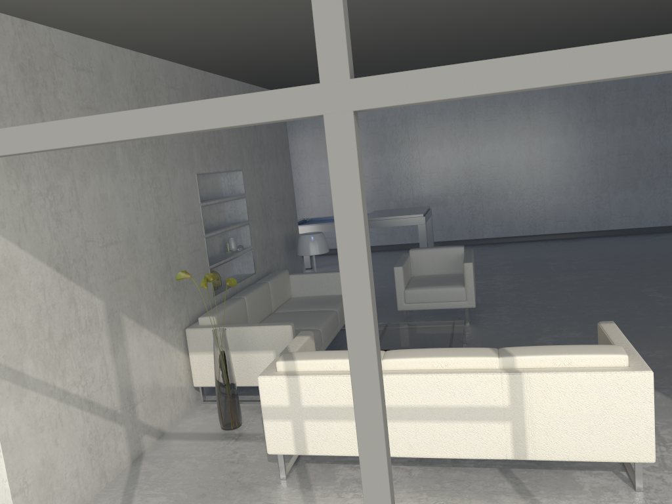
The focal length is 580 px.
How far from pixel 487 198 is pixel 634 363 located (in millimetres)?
7431

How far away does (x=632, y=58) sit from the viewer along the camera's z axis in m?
0.82

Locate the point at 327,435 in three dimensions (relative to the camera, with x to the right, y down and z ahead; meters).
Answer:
(-0.04, 0.94, 3.00)

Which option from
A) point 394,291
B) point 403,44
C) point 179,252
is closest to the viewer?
point 179,252

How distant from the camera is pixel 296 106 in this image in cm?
94

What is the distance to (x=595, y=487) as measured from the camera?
109 inches

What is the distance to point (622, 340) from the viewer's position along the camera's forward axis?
2989mm

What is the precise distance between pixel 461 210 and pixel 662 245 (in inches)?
121

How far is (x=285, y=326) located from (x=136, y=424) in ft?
3.66

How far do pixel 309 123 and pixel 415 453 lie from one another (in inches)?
323

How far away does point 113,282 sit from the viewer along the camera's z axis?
11.3 feet

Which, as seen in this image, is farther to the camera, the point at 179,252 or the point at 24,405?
the point at 179,252

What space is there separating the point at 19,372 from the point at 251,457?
4.47ft

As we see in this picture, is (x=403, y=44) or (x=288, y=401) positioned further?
(x=403, y=44)

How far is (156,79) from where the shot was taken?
13.3ft

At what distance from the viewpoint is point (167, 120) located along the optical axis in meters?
1.00

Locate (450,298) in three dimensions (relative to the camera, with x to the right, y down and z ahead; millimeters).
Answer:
(1091, 441, 5545)

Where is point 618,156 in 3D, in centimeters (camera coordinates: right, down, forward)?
(451, -153, 930)

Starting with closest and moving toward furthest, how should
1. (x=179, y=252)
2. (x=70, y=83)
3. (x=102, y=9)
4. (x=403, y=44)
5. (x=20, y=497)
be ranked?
(x=20, y=497)
(x=102, y=9)
(x=70, y=83)
(x=179, y=252)
(x=403, y=44)

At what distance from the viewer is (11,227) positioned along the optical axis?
2717 mm

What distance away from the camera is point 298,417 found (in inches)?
119

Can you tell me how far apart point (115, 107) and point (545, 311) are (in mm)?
4285

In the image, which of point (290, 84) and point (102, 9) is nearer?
point (102, 9)
